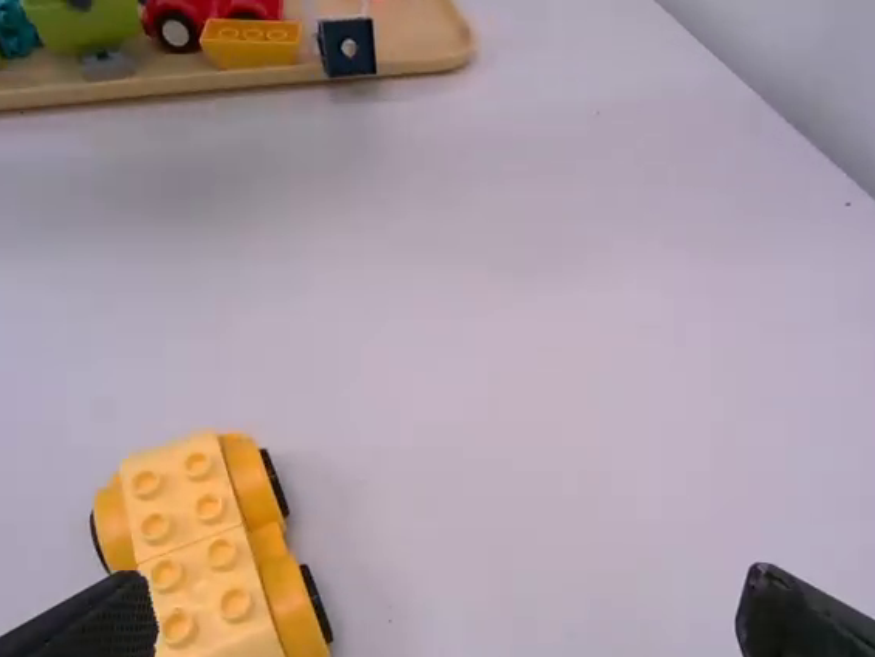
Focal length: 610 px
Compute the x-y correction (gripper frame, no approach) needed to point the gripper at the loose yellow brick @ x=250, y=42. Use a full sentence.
To center the loose yellow brick @ x=250, y=42 on the tool axis, the gripper moves 12.7cm to the left and 9.9cm up.
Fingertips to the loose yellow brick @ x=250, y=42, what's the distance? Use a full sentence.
The loose yellow brick @ x=250, y=42 sits 41.5cm from the gripper's fingertips.
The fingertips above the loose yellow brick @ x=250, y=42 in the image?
No.
